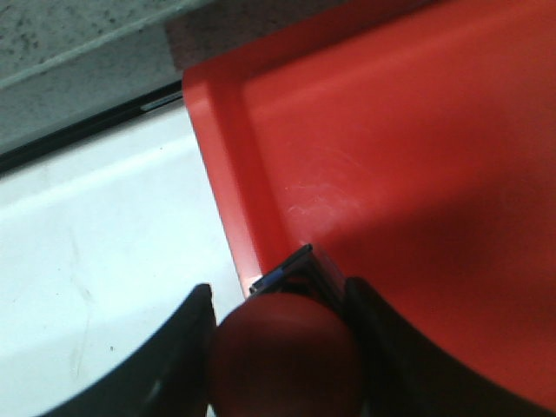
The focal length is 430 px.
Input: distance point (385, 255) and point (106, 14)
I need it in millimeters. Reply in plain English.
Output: I get 162 millimetres.
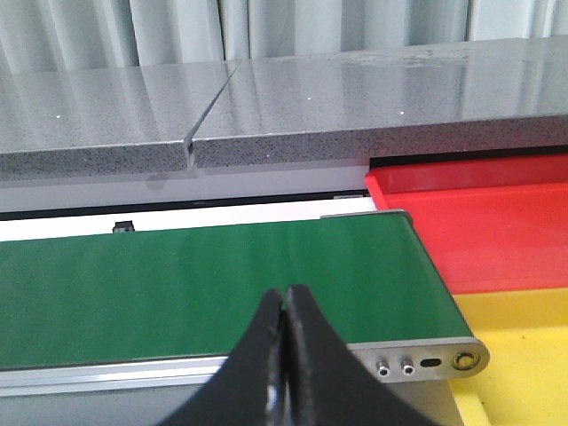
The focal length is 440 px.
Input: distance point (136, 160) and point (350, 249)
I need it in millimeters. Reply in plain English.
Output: I get 314 millimetres.
